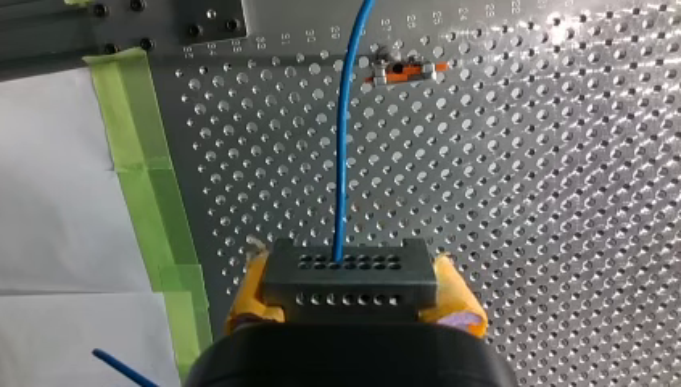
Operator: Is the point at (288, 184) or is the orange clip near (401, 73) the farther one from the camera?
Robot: That's the point at (288, 184).
